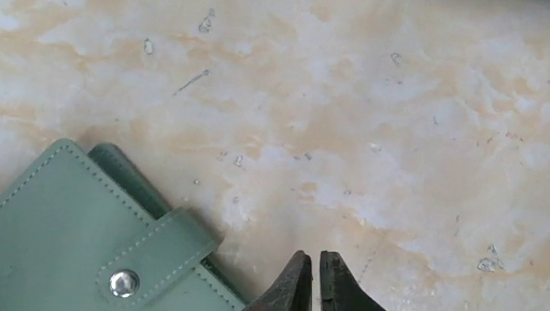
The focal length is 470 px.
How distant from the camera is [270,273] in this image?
0.631ft

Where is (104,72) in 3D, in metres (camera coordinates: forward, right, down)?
(0.199, -0.067, -0.033)

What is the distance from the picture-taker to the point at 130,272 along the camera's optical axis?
0.176 meters

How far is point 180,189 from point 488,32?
0.145 m

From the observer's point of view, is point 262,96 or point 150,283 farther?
point 262,96

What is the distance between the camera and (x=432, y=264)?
0.621 feet

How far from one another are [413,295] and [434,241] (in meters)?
0.025

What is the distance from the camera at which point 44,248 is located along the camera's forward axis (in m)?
0.181

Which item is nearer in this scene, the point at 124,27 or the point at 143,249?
the point at 143,249

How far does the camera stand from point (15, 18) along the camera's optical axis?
0.661ft

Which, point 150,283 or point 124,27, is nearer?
point 150,283

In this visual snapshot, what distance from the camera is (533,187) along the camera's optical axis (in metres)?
0.189

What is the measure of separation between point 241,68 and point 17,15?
0.090 m

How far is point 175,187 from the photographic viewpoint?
0.196 metres

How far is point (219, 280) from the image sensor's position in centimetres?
18.2

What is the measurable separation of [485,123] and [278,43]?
9.4 cm

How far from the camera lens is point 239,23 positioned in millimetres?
198

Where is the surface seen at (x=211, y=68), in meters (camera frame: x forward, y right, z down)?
(0.197, -0.025, -0.035)

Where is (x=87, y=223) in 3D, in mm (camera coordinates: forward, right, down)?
(180, -69, 26)

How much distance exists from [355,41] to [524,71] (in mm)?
74

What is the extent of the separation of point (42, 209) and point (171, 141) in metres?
0.053
